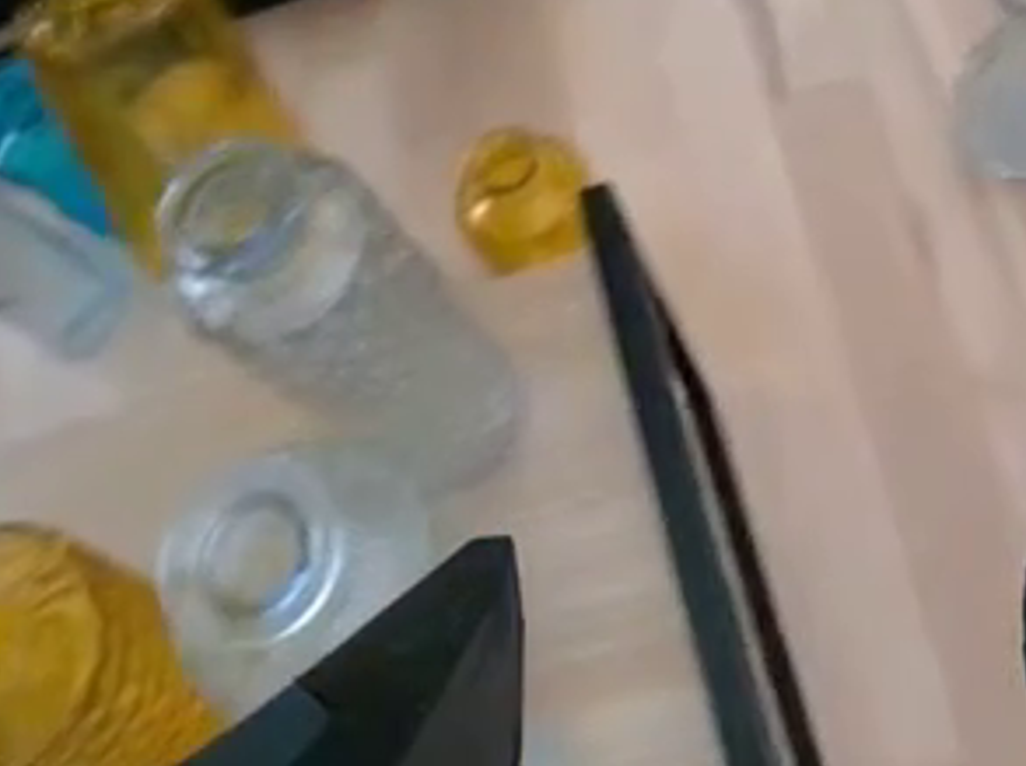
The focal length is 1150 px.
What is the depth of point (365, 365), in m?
0.29
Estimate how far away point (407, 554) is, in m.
0.28
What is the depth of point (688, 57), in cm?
58.5
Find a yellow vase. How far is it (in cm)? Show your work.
Location: (124, 33)
Edge pixels: (56, 118), (230, 14)
Size in pixels = sqrt((230 - 56)^2 + (118 - 14)^2) = 203 px
True size ≈ 5.7 cm
Distance from the camera = focal length * true size / size in pixels = 1150 * 5.7 / 203 = 32.3 cm
